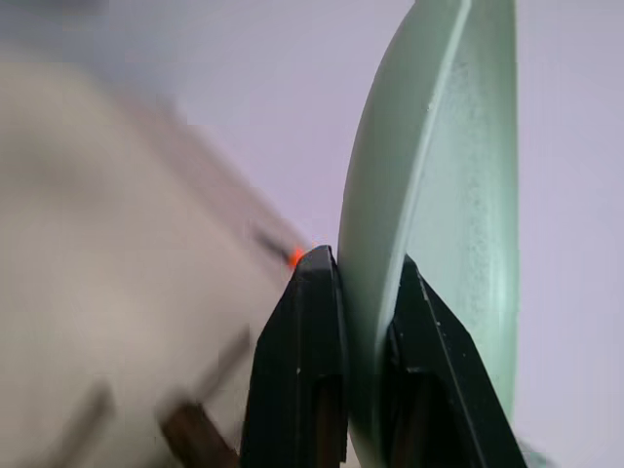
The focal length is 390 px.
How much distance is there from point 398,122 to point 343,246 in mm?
25

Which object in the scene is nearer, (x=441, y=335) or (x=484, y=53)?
(x=441, y=335)

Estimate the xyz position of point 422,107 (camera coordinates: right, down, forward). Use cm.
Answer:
(2.0, -2.2, 6.7)

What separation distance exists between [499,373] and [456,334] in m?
0.176

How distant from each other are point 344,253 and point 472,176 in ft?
0.466

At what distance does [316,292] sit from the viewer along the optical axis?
0.067m

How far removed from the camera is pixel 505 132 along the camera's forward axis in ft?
0.633

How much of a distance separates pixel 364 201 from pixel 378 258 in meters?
0.011

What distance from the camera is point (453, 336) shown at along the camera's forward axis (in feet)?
0.206

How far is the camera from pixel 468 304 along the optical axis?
199 millimetres

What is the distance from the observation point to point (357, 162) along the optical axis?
0.243ft

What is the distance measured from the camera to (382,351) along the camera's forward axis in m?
0.066

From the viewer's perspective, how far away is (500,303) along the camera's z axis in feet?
0.717

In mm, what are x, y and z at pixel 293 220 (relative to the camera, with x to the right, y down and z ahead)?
(-24, -23, 709)

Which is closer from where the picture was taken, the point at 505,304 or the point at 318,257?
the point at 318,257

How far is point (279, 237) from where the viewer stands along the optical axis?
2.261ft

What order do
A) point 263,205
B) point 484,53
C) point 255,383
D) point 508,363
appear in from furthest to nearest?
1. point 263,205
2. point 508,363
3. point 484,53
4. point 255,383

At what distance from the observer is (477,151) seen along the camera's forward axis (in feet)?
0.610

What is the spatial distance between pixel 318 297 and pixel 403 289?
1.6 centimetres

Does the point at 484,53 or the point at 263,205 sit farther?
the point at 263,205

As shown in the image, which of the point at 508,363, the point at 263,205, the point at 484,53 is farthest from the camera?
the point at 263,205

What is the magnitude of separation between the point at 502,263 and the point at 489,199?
0.042 m

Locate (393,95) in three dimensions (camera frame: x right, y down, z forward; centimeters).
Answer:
(1.6, -2.6, 7.1)
